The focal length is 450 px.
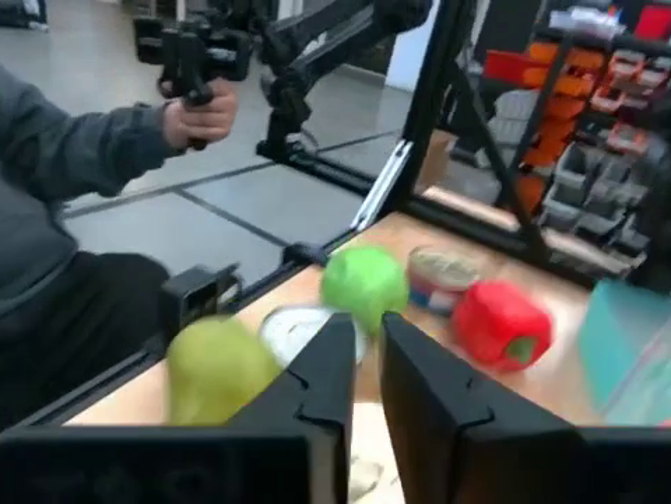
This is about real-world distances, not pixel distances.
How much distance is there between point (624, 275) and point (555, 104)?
2.017 meters

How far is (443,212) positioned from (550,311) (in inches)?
9.00

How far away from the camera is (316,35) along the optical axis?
2.322ft

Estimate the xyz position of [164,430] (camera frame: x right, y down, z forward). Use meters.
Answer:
(-0.014, 0.014, 0.035)

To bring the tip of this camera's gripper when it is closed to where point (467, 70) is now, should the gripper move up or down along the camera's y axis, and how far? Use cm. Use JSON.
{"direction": "up", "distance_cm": 25.9}

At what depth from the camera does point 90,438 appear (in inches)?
1.34

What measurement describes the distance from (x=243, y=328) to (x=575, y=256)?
53.6 centimetres

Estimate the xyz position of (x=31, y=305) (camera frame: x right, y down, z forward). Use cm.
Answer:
(-37.0, 6.5, 53.4)

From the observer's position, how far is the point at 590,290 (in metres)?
0.616

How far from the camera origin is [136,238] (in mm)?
1828

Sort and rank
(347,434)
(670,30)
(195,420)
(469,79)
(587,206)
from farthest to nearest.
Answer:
1. (587,206)
2. (670,30)
3. (469,79)
4. (195,420)
5. (347,434)

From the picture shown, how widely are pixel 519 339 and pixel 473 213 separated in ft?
1.190

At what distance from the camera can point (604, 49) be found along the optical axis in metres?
2.054

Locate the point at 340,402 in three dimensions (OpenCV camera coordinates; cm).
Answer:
(0.1, 2.1, 6.4)

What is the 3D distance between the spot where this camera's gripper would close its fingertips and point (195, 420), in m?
0.192

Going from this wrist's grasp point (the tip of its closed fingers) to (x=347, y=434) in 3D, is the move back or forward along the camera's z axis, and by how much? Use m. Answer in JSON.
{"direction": "back", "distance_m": 0.043}

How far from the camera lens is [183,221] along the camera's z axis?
2.027m

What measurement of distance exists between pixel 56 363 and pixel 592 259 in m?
0.733

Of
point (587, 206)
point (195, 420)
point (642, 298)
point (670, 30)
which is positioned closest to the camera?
point (195, 420)

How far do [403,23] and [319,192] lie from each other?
1.994 metres

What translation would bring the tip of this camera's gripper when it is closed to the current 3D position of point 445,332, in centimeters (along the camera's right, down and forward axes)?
(10.4, 6.2, 35.2)

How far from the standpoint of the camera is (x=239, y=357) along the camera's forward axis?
27.3 cm

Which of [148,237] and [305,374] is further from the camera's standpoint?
[148,237]

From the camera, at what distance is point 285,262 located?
1.713 ft

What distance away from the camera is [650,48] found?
69.30 inches

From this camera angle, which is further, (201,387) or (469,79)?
(469,79)

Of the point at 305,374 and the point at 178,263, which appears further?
the point at 178,263
